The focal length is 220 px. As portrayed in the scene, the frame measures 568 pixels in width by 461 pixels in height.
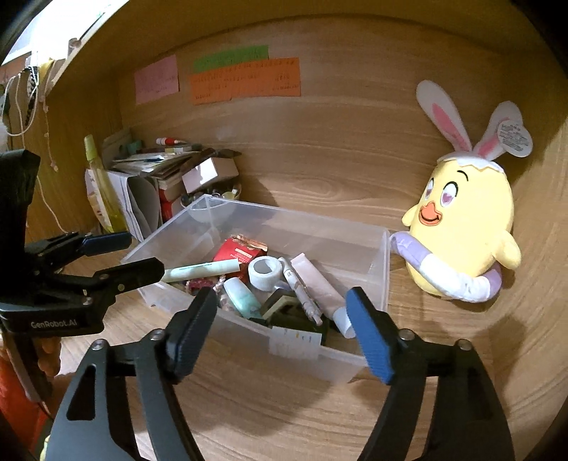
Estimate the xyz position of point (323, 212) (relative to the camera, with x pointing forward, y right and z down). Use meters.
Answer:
(0.375, 0.076, -0.041)

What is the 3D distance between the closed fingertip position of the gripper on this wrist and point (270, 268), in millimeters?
137

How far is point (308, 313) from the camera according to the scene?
18.1 cm

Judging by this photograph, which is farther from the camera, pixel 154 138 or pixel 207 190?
pixel 154 138

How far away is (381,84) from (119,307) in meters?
0.48

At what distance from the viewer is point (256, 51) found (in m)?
0.25

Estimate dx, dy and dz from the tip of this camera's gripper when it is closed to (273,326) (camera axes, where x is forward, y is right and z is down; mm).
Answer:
(50, -7, 42)

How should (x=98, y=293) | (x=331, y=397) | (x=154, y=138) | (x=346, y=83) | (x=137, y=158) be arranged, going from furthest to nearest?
(x=154, y=138), (x=137, y=158), (x=346, y=83), (x=331, y=397), (x=98, y=293)

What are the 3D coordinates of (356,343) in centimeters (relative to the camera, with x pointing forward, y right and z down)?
(19.5, 7.8, 11.0)

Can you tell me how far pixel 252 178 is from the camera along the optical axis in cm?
38.6

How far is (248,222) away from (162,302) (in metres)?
0.15

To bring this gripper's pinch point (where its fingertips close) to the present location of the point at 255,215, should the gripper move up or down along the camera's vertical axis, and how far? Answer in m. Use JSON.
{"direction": "up", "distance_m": 0.064}

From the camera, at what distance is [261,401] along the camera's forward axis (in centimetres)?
15.3

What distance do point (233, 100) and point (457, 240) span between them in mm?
374

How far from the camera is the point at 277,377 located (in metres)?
0.17

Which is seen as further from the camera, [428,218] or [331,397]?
[428,218]

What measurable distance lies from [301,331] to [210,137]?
359mm

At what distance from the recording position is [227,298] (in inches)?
8.98

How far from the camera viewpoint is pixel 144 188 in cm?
30.8

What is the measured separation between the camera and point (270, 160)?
35.7 cm

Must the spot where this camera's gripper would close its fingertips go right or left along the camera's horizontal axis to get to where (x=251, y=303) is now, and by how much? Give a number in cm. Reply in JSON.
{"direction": "left", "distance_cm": 3.1}

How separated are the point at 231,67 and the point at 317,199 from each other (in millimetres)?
275

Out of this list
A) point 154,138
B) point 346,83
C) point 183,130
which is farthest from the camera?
point 154,138

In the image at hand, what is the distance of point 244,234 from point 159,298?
154 millimetres

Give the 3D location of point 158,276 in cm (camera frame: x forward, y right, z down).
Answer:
(13.9, -8.8, 2.9)

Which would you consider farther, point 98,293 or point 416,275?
point 416,275

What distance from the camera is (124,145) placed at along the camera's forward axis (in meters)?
0.39
